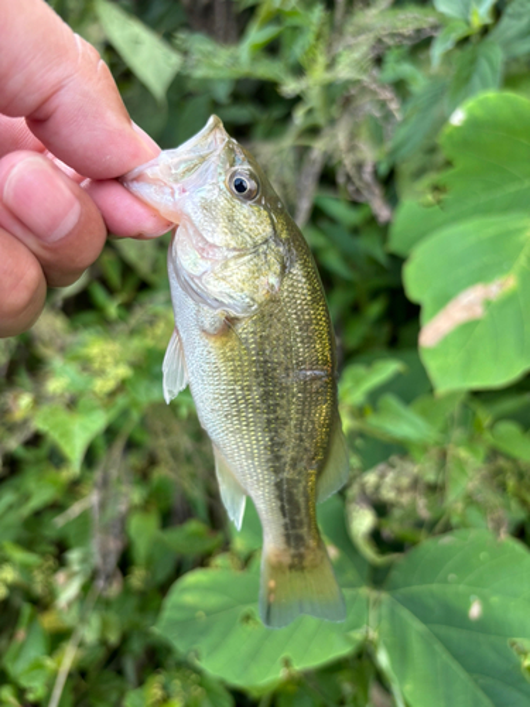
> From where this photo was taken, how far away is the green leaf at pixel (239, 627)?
Approx. 254 millimeters.
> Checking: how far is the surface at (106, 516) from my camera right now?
Approx. 315 millimeters.
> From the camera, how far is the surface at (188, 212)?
Approx. 191 millimeters.
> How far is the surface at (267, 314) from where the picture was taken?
Approx. 188 millimeters.
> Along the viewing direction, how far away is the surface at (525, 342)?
Approx. 223 millimeters.
